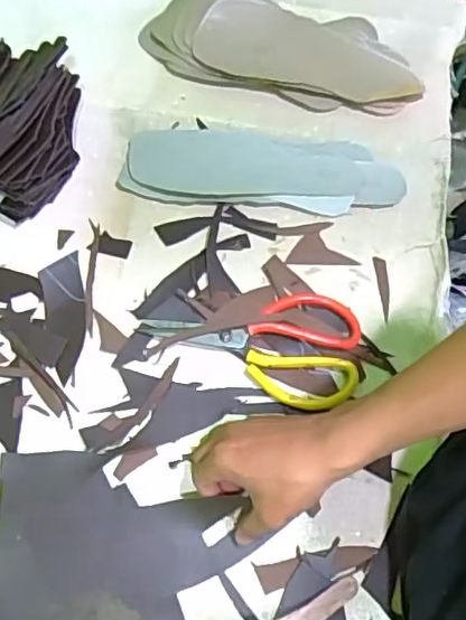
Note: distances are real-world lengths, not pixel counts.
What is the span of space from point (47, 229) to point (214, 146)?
0.201 meters

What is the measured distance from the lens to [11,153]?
1.927ft

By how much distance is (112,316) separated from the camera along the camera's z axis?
610mm

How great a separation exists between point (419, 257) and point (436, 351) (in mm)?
260

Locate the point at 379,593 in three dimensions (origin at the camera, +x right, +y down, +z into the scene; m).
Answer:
(0.123, 0.239, 0.514)

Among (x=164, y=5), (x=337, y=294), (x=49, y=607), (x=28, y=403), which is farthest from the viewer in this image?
(x=164, y=5)

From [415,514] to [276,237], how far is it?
12.44 inches

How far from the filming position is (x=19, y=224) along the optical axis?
2.116ft

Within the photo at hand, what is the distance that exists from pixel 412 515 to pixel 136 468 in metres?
0.235

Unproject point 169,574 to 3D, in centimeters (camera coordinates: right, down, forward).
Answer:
(-5.3, 22.1, 50.5)

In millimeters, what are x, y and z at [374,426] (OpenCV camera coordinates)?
(98, 82, 432)

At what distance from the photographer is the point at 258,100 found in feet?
2.443

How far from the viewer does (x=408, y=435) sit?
42.6 centimetres

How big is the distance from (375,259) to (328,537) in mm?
287

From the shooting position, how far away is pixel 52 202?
0.662 m

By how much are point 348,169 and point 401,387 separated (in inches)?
13.19

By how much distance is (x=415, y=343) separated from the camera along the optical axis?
61.9 cm

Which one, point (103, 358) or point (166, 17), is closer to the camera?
point (103, 358)

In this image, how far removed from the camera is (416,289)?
645mm

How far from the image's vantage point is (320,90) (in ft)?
2.416

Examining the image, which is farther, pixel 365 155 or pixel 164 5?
pixel 164 5

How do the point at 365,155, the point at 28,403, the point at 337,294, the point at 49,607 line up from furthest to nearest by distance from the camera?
1. the point at 365,155
2. the point at 337,294
3. the point at 28,403
4. the point at 49,607

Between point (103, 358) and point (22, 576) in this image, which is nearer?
point (22, 576)
